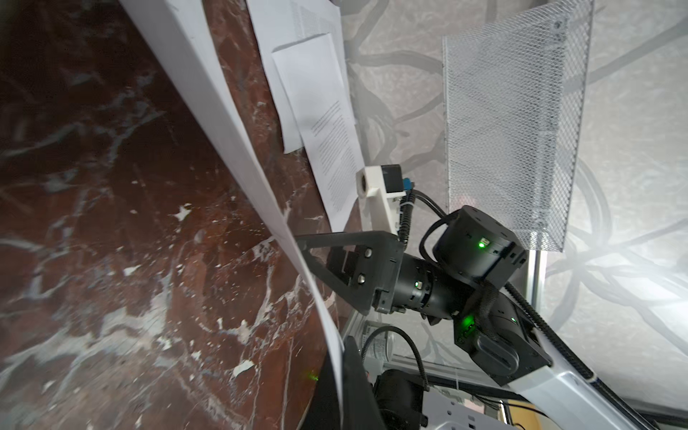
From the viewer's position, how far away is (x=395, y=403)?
1.135ft

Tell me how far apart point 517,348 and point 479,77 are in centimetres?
43.8

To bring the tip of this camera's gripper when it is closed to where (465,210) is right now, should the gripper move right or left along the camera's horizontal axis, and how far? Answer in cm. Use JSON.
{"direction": "right", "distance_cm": 12.8}

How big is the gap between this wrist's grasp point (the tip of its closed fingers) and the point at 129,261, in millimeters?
156

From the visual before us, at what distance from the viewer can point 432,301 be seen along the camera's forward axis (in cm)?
26.2

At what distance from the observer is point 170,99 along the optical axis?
18.4cm

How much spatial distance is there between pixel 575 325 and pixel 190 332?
2.456ft

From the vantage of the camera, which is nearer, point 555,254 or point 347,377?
point 347,377

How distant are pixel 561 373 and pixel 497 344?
0.074 meters

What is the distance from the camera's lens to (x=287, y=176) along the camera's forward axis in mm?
320

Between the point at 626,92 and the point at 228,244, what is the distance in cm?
64.6

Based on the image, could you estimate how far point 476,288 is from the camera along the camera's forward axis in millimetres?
256

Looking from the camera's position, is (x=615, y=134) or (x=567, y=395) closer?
(x=567, y=395)

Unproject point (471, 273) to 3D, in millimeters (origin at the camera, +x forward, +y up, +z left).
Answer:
(246, -56, -131)

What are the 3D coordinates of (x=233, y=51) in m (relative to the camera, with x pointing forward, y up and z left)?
(0.241, 0.152, 0.109)

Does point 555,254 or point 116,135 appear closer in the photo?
point 116,135

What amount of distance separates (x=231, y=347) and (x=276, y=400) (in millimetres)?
112

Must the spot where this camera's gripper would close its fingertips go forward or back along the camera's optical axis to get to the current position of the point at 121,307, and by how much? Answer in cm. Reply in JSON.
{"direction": "forward", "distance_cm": 6.1}

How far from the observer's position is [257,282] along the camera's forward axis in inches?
10.46

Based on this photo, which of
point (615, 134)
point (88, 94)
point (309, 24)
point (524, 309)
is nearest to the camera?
point (88, 94)

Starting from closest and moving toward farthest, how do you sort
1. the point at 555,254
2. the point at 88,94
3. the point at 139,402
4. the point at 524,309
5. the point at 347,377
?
the point at 347,377
the point at 88,94
the point at 139,402
the point at 524,309
the point at 555,254

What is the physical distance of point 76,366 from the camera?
13.6cm

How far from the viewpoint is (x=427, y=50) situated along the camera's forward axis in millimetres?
481

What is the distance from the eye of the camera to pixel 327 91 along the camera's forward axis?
43.0 cm

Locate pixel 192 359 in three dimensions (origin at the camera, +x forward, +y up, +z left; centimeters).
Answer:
(19.7, -11.2, 12.3)

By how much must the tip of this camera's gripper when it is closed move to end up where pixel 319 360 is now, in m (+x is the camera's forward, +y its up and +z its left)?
(0.296, -0.170, 0.037)

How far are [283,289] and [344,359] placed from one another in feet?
0.804
